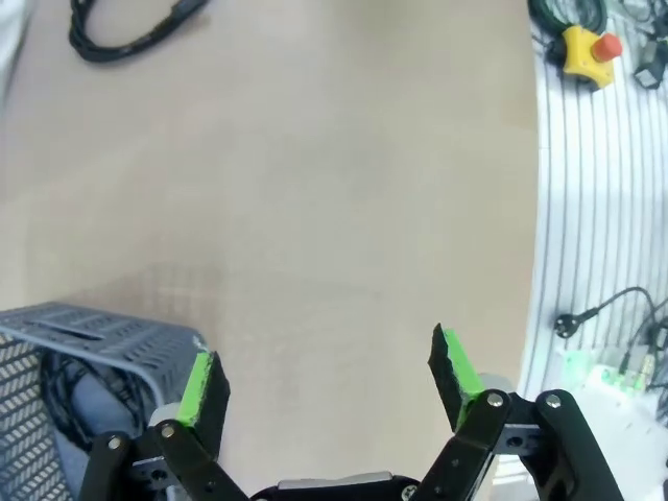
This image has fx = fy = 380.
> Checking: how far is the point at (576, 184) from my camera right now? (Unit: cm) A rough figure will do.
Around 47 cm.
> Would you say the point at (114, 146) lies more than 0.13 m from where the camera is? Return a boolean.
True
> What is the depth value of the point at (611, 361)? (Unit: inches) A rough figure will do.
About 19 in from the camera.
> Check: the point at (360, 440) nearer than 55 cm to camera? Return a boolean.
True
